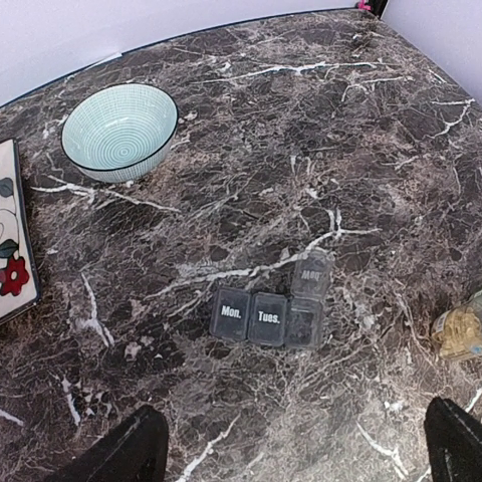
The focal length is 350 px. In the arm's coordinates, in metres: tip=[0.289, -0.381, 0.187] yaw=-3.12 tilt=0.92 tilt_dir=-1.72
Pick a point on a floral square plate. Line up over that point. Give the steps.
Floral square plate: pixel (7, 275)
Where the gripper would land: (250, 415)
Offset right in the image ~ -0.227 m
Offset up in the image ~ 0.092 m
Image right, in the arm's axes = (cos(yaw), sin(yaw)) = (cos(-3.12), sin(-3.12)) = (-1.000, -0.022)
Image up, in the arm's axes = (-sin(yaw), cos(yaw)) = (0.022, -1.000)
Move = offset right * image right + offset up * image up = -0.227 * (-1.000, -0.022) + 0.092 * (0.022, -1.000) = (0.229, -0.087) m
Target = tip + move = (0.289, -0.381) + (0.229, -0.087) = (0.518, -0.468) m
Length of the move = sqrt(0.229**2 + (-0.087)**2) = 0.245 m
Lined up before the move (within 0.02 m)? 0.245 >= 0.02, so no
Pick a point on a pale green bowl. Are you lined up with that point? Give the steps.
Pale green bowl: pixel (118, 133)
Where the gripper would land: (250, 415)
Offset right in the image ~ -0.146 m
Offset up in the image ~ 0.245 m
Image right, in the arm's axes = (cos(yaw), sin(yaw)) = (cos(-3.12), sin(-3.12)) = (-1.000, -0.022)
Image up, in the arm's axes = (-sin(yaw), cos(yaw)) = (0.022, -1.000)
Move = offset right * image right + offset up * image up = -0.146 * (-1.000, -0.022) + 0.245 * (0.022, -1.000) = (0.151, -0.242) m
Target = tip + move = (0.289, -0.381) + (0.151, -0.242) = (0.440, -0.623) m
Length of the move = sqrt(0.151**2 + (-0.242)**2) = 0.285 m
Lined up (within 0.02 m)? 0.285 >= 0.02, so no
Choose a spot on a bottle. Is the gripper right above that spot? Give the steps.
Bottle: pixel (477, 328)
Where the gripper would land: (250, 415)
Offset right in the image ~ 0.169 m
Offset up in the image ~ 0.054 m
Image right, in the arm's axes = (cos(yaw), sin(yaw)) = (cos(-3.12), sin(-3.12)) = (-1.000, -0.022)
Image up, in the arm's axes = (-sin(yaw), cos(yaw)) = (0.022, -1.000)
Move = offset right * image right + offset up * image up = 0.169 * (-1.000, -0.022) + 0.054 * (0.022, -1.000) = (-0.168, -0.058) m
Target = tip + move = (0.289, -0.381) + (-0.168, -0.058) = (0.121, -0.439) m
Length of the move = sqrt((-0.168)**2 + (-0.058)**2) = 0.178 m
Lined up (within 0.02 m)? 0.178 >= 0.02, so no
